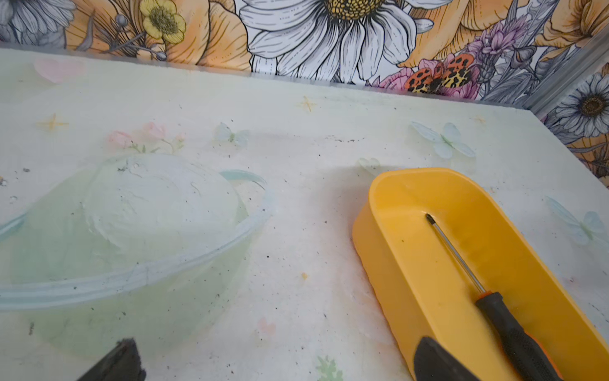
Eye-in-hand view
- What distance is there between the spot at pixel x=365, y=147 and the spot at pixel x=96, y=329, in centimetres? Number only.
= 37.2
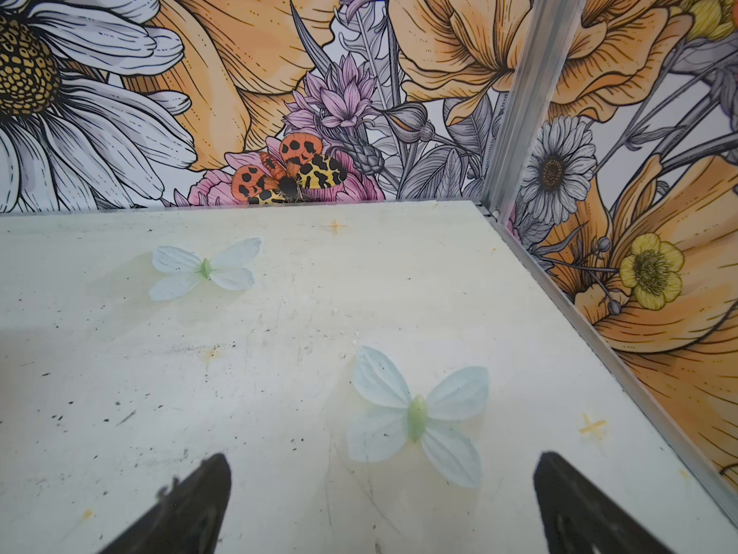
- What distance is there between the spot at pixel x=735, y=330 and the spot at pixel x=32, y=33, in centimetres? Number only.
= 64.2
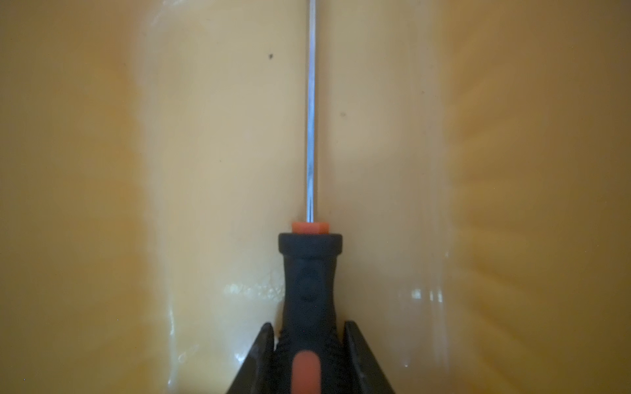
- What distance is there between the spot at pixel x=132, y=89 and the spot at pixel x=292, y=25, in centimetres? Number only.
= 8.1
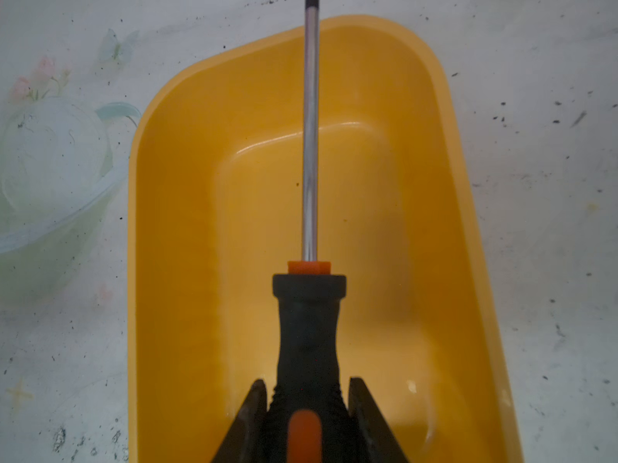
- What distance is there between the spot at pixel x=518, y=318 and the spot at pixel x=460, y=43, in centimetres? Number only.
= 17.0
